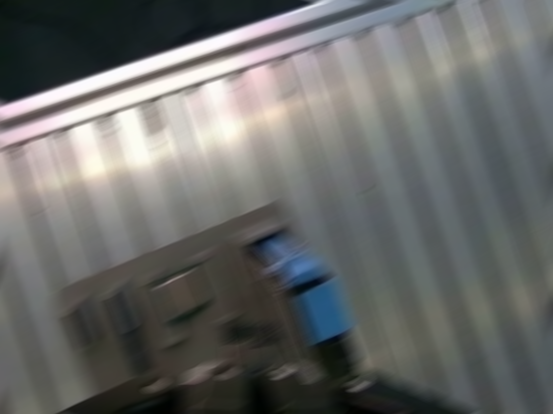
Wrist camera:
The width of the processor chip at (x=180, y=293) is 3.2 cm.
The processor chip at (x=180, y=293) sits 35.7 cm from the camera.
